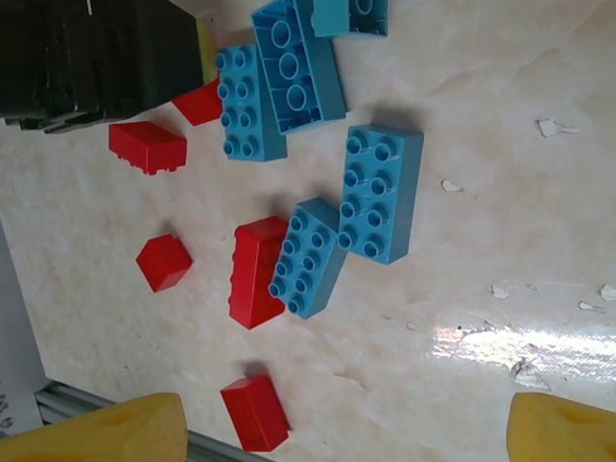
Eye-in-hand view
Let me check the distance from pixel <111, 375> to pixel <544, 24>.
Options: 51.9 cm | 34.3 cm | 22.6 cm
51.9 cm

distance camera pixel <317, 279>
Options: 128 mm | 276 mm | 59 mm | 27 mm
276 mm

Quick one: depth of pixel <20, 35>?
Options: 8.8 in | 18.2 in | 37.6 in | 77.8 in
8.8 in

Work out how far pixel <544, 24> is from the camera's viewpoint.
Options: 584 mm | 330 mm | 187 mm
187 mm

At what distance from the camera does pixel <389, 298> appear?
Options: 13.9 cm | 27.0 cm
27.0 cm

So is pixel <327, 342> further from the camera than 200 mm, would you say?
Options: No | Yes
Yes

